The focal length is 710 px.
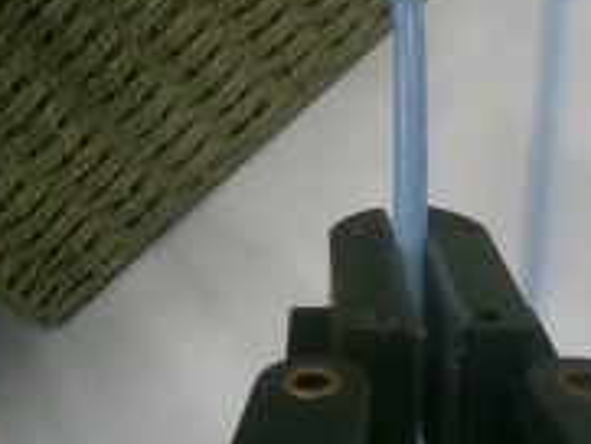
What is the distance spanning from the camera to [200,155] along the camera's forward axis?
28.0 centimetres

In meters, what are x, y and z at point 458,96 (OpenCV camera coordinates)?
(0.059, -0.045, 0.255)

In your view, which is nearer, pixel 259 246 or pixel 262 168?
pixel 259 246

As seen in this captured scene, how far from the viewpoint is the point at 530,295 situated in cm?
20.2

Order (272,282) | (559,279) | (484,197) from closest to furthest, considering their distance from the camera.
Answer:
(559,279)
(484,197)
(272,282)

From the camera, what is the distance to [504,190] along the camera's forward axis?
0.224 m

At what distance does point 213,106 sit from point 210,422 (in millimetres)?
117

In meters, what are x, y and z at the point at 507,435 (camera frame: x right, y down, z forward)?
(0.024, 0.024, 0.077)

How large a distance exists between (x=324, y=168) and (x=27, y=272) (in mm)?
119

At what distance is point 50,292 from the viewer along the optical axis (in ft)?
0.922

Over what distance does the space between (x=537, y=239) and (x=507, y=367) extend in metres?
0.142

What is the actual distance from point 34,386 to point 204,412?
0.085m

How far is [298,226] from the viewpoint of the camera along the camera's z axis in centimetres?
25.9

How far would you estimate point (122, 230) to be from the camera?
28.1cm

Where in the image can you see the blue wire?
(406, 93)

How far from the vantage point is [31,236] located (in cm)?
26.7

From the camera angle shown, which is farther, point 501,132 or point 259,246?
point 259,246

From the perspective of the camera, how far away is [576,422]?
0.215 feet
